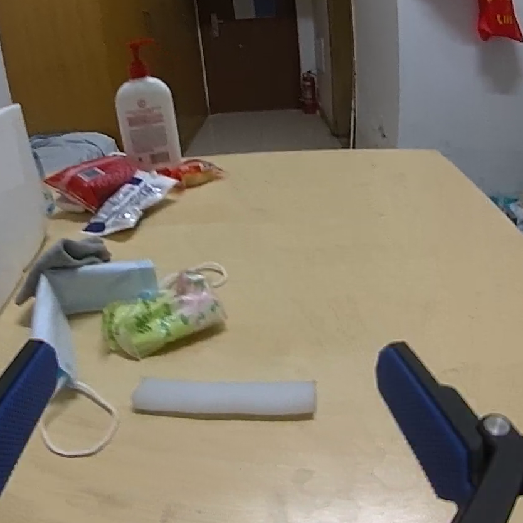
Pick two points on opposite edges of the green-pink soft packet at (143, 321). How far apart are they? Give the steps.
Physical size ≈ 8.7 cm
Opposite edges: (103, 337), (215, 295)
Size in pixels = √((215 - 103)² + (337 - 295)²) = 120 px
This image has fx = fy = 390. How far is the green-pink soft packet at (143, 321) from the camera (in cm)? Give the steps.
Depth = focal length · physical size / size in pixels = 390 · 8.7 / 120 = 28.3 cm
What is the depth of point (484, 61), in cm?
124.5
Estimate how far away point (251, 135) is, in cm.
330.5
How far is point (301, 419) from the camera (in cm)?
19.9
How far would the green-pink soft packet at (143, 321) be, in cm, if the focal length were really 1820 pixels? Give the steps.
Depth = focal length · physical size / size in pixels = 1820 · 8.7 / 120 = 131.9 cm
